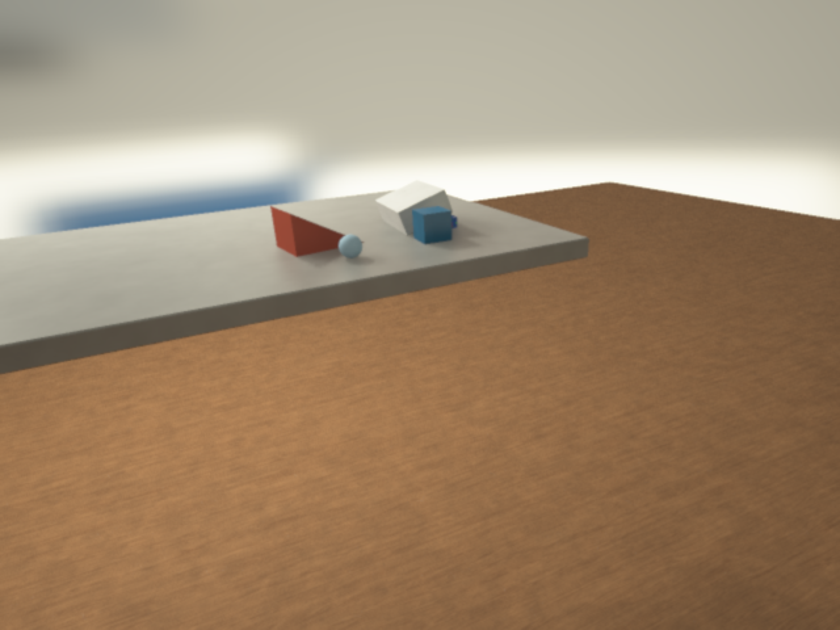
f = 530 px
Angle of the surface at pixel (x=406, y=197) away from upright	72 deg
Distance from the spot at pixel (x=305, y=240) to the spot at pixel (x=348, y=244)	8 centimeters
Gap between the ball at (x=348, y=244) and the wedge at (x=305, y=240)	4 centimeters
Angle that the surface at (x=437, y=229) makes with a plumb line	0 deg
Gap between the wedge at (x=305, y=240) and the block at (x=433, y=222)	7 centimeters
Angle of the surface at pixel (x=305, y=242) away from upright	0 deg
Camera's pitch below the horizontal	23 deg
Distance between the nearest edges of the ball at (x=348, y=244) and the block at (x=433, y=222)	10 centimeters
